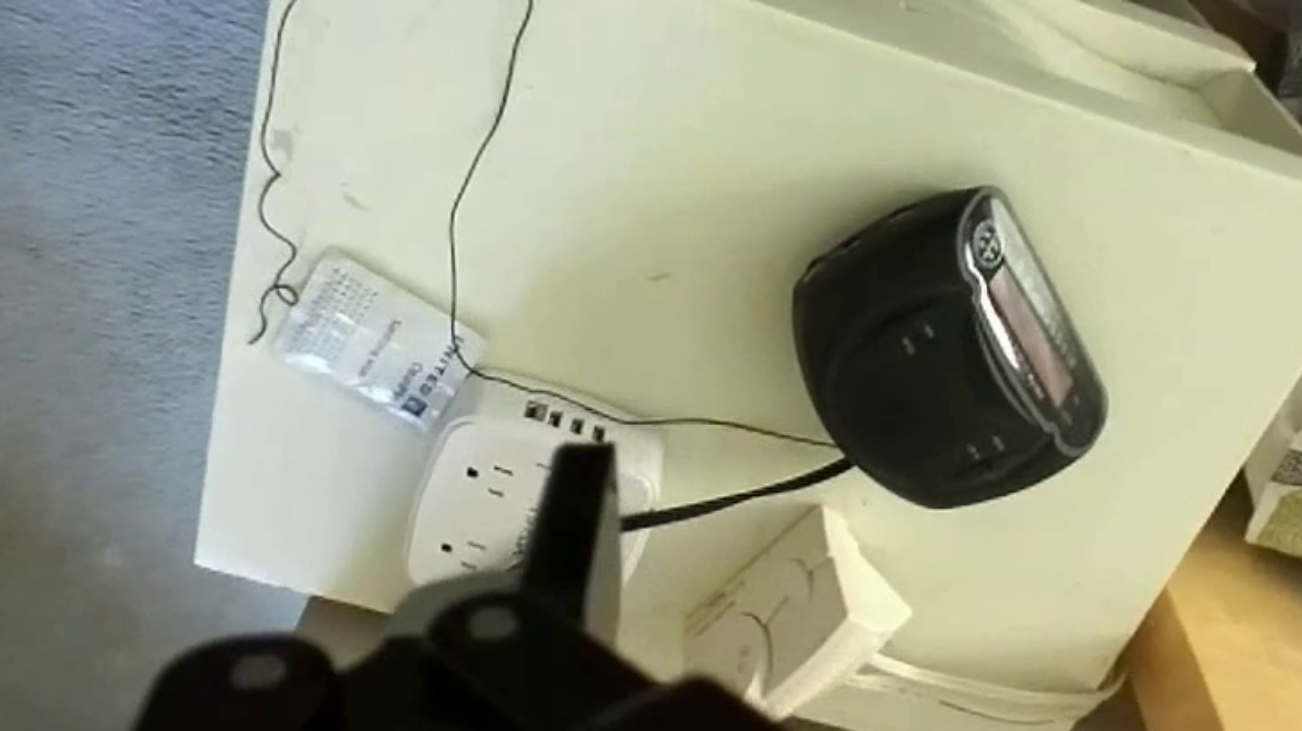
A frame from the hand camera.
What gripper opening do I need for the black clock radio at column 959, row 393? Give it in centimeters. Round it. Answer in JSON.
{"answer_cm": 11}
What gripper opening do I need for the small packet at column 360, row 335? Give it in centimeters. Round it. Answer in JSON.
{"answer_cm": 8}
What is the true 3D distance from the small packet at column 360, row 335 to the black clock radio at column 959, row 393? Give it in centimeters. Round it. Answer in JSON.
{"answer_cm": 26}
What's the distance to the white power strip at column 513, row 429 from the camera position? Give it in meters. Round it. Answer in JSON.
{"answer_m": 0.56}
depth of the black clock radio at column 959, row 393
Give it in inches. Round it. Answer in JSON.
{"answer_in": 21}
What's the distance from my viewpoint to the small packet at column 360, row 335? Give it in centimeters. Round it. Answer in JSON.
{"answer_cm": 58}
